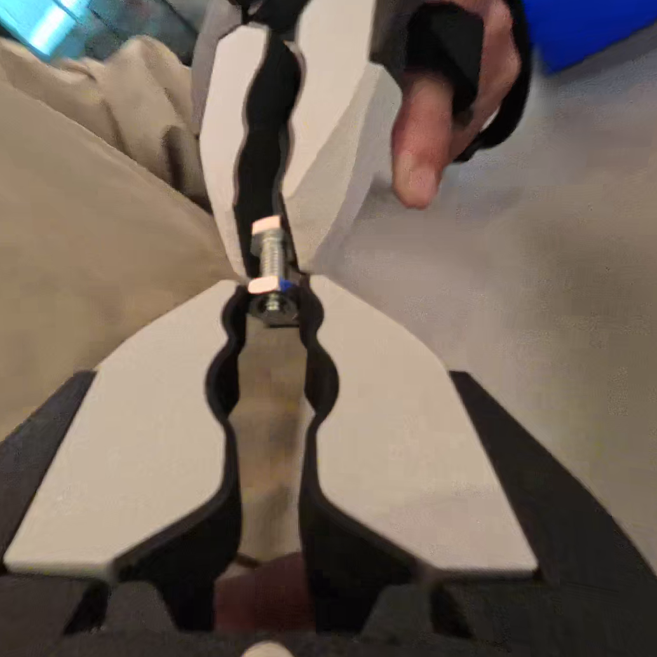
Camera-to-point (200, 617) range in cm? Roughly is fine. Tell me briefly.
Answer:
Roughly 22 cm.
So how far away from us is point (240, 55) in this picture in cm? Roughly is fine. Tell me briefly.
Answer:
17 cm.
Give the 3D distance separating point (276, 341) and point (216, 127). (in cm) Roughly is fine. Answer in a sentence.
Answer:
I get 21 cm.
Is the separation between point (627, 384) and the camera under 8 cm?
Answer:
no
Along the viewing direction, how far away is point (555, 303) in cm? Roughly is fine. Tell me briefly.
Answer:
Looks like 24 cm.
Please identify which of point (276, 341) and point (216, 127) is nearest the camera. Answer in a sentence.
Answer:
Point (216, 127) is nearer the lens.
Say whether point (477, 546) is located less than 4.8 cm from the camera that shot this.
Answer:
no
